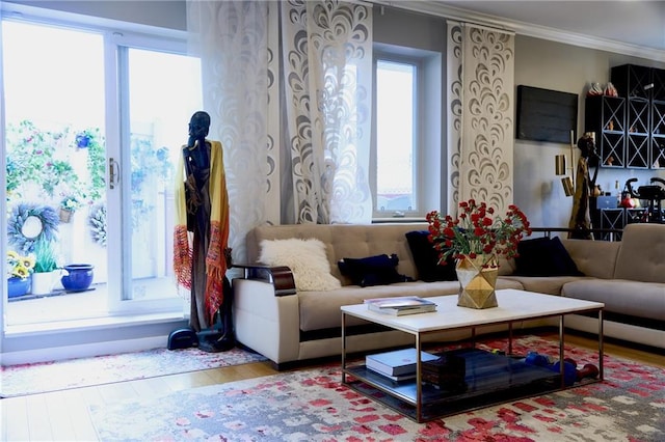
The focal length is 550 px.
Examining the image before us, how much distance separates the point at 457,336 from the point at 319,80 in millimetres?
2175

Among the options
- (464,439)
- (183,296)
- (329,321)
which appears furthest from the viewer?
(183,296)

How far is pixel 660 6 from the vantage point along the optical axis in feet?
16.0

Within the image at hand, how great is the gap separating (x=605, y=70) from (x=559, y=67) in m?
0.70

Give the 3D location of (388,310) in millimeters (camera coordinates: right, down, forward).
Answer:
(267, 432, 2656)

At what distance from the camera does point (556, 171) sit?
5.44 metres

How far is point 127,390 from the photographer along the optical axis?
9.47ft

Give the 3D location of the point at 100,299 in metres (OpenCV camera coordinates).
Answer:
(-1.82, 0.62, 4.33)

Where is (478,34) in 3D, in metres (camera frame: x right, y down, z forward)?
(1.33, -1.70, 5.04)

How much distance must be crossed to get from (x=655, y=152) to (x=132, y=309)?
5.62 meters

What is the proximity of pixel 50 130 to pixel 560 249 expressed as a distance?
403 cm

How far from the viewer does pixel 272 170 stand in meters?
4.14

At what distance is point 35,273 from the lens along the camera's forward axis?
419 centimetres

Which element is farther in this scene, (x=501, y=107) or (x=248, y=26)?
(x=501, y=107)

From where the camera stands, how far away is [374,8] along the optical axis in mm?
4625

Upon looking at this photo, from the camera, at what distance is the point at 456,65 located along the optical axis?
4969mm

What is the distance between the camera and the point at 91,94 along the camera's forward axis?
13.1 ft

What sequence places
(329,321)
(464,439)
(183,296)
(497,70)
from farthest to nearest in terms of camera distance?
(497,70)
(183,296)
(329,321)
(464,439)

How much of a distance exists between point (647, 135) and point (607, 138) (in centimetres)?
60

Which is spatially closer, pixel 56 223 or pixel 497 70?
pixel 56 223

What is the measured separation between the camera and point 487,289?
2799 millimetres

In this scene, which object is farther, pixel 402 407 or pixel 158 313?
pixel 158 313

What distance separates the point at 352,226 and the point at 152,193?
1.49 metres
